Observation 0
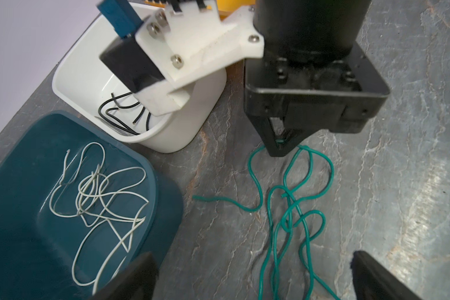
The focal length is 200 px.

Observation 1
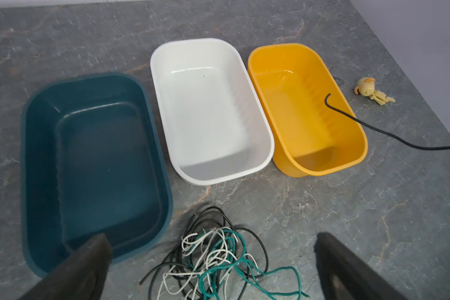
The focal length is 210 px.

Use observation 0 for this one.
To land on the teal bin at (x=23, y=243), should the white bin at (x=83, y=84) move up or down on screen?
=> down
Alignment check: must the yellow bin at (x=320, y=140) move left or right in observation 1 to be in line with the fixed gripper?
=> left
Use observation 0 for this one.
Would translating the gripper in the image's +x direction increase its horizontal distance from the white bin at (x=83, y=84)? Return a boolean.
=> True
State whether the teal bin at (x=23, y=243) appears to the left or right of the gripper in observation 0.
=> left
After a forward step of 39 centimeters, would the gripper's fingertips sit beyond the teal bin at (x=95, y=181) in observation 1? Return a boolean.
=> True
